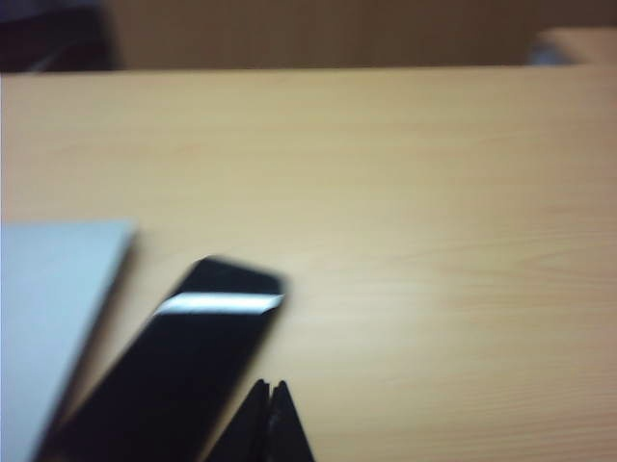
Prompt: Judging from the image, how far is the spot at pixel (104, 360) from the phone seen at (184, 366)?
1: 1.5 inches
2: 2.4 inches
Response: 2

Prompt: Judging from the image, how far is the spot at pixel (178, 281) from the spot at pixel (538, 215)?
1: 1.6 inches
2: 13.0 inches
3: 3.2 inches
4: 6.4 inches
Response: 2

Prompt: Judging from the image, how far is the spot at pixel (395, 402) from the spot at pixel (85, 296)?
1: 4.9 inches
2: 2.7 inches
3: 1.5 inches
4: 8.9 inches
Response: 4

